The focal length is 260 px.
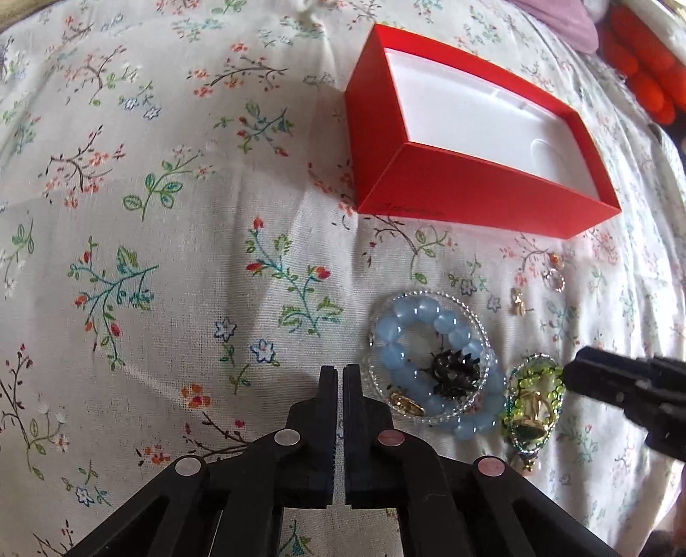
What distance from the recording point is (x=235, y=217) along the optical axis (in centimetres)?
12.5

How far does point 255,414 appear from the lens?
4.37 inches

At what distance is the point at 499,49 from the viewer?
0.236 metres

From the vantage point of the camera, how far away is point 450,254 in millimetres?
158

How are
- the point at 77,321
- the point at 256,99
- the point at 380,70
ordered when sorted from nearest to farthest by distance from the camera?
the point at 77,321, the point at 380,70, the point at 256,99

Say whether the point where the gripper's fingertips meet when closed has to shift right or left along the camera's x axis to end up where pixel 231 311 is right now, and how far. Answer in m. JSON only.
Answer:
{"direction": "left", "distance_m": 0.043}

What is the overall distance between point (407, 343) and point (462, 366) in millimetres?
30

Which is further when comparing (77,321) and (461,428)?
(461,428)

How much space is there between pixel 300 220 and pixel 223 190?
3.7cm

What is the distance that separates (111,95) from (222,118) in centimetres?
8.4

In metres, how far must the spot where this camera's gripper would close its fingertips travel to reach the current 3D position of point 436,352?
0.046

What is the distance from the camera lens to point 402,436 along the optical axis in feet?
0.272

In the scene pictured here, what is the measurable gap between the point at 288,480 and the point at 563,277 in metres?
0.215

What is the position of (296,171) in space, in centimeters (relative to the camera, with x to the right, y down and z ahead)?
(-2.3, -5.7, 14.4)

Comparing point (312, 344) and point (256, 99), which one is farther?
point (256, 99)

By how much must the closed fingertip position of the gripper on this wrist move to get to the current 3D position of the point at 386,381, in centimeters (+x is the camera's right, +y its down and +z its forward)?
(1.9, 0.6, 0.2)

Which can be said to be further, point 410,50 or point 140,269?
point 410,50

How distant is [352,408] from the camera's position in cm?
9.3

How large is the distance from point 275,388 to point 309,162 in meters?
0.108

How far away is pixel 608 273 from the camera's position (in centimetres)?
20.2

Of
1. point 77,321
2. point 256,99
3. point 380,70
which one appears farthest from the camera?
point 256,99

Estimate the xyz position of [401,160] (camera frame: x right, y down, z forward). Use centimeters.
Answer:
(2.3, -4.9, 11.4)

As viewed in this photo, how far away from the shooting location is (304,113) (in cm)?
15.7

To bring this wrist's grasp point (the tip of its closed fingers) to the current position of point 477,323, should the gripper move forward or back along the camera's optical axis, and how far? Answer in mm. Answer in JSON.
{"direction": "forward", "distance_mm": 21}

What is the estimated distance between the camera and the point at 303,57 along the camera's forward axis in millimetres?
167

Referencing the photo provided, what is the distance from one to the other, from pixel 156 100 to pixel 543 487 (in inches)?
13.00

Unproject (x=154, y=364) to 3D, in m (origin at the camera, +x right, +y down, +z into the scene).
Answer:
(-0.074, 0.030, 0.104)
